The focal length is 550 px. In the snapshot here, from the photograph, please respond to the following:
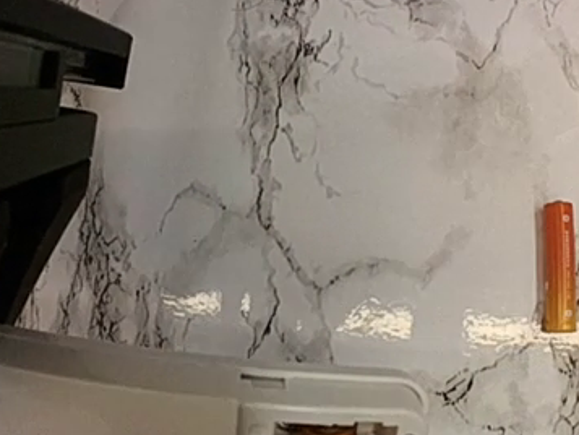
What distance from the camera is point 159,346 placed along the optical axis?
201mm

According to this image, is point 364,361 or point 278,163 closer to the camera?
point 364,361

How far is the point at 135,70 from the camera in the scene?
0.23 metres

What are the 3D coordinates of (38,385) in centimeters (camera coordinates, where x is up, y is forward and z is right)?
(-2.8, 8.2, -4.2)

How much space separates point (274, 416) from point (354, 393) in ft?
0.04

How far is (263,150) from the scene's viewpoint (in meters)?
0.20

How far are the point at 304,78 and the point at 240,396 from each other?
14.7cm

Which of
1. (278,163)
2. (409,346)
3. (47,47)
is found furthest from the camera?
(278,163)

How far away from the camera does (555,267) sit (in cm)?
16.3

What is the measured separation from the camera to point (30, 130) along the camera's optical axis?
7.3 cm

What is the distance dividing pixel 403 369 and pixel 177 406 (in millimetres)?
111

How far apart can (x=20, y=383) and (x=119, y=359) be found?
0.70 inches

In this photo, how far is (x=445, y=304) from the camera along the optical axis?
0.18 m

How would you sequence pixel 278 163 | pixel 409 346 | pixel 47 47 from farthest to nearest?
1. pixel 278 163
2. pixel 409 346
3. pixel 47 47

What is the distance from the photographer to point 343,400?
86 mm

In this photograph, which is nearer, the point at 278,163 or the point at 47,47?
the point at 47,47

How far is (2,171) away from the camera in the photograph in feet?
0.22

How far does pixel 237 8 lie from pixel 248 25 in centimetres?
1.1

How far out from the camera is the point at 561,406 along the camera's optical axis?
0.16m

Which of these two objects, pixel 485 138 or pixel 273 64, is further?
pixel 273 64

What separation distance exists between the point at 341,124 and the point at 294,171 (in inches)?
0.96

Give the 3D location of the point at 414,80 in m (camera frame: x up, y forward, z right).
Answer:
(0.050, 0.194, 0.046)

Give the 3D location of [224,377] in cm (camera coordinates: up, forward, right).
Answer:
(-2.6, 8.8, -1.1)
